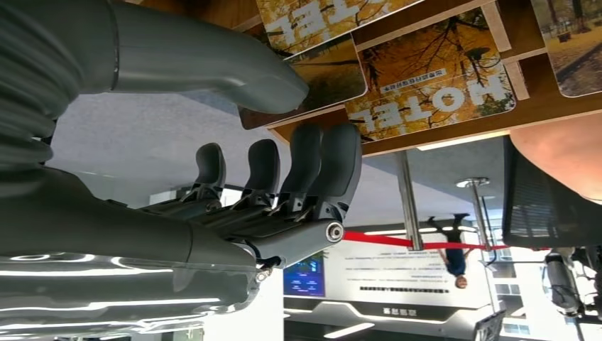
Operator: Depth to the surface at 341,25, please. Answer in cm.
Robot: Approx. 10.7 centimetres.
